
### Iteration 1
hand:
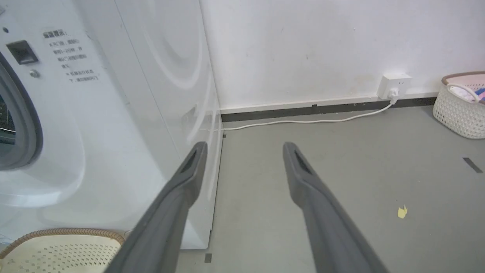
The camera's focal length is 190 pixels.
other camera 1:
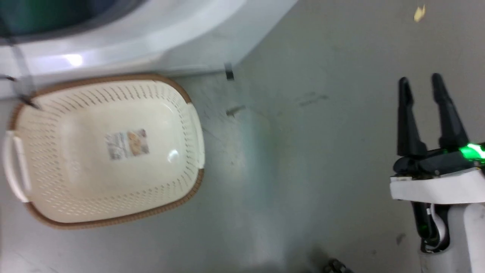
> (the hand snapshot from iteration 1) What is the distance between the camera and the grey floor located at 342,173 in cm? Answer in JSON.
{"answer_cm": 60.0}

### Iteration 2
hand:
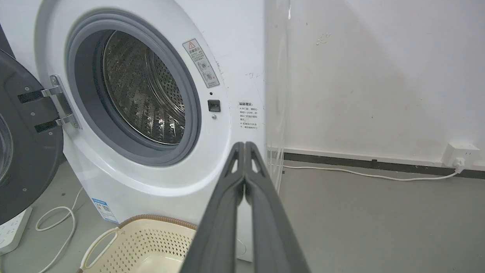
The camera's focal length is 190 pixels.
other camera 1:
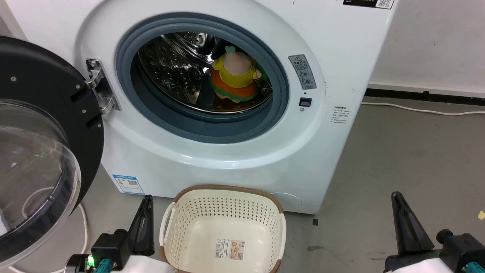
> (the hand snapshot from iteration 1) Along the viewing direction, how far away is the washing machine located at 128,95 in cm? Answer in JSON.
{"answer_cm": 19.3}
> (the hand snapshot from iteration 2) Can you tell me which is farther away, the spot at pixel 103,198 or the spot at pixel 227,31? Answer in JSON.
{"answer": "spot at pixel 103,198"}
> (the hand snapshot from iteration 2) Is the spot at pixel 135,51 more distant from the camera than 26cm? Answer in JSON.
{"answer": true}
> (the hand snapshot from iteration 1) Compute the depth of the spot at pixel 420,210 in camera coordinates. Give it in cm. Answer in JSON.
{"answer_cm": 48.9}
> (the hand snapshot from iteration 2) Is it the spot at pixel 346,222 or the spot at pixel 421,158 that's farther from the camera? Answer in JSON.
{"answer": "spot at pixel 421,158"}
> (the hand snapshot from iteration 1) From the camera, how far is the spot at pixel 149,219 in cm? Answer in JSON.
{"answer_cm": 6.5}
